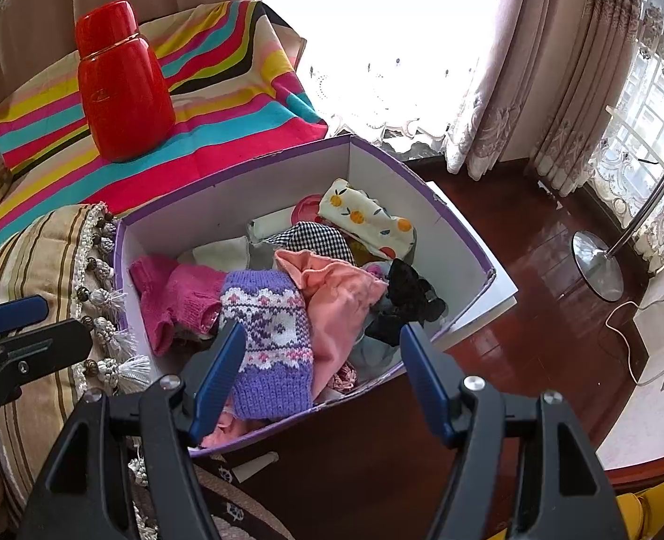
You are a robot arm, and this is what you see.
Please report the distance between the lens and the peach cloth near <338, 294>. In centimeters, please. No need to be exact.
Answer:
The camera is 24 centimeters from the peach cloth near <338, 294>.
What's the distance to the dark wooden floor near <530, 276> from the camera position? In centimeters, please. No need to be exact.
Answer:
Close to 103 centimeters.
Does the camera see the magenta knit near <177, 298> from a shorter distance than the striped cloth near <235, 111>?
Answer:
Yes.
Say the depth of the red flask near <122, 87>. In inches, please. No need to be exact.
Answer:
Looks like 9 inches.
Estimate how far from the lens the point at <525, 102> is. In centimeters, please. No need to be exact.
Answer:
It's roughly 82 centimeters from the lens.
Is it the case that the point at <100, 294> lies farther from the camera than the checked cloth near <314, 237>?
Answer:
No.
